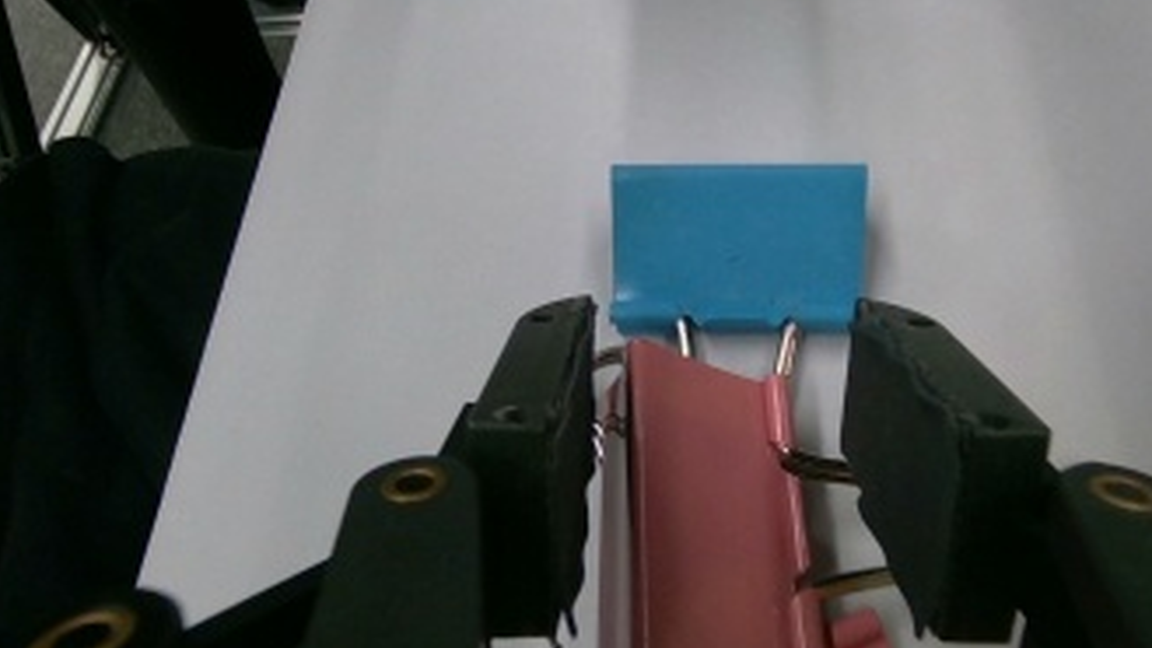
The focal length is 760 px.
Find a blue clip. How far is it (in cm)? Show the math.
Position in the image: (737, 236)
Edges: (614, 250), (863, 250)
Apparent size = 863 − 614 = 249 px
Real size ≈ 4.0 cm
Depth = focal length × real size / apparent size = 760 × 4.0 / 249 = 12.2 cm
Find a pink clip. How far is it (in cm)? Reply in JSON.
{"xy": [712, 618], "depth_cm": 9.0}
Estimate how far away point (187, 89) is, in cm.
37.7
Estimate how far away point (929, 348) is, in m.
0.080
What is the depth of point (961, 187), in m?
0.140
